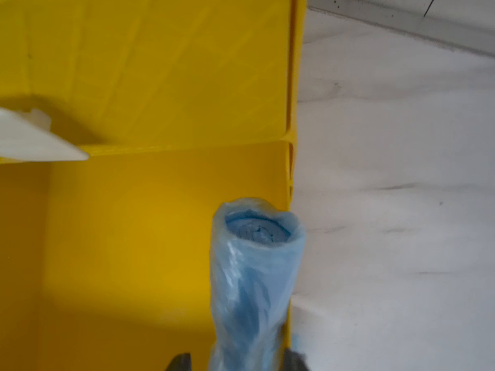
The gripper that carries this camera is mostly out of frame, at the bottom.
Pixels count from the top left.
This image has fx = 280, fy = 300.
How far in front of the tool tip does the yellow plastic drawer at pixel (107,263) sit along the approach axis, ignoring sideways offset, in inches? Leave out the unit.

3.9

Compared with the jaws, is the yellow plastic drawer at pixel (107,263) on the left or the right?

left

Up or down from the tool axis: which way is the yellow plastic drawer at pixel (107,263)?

down

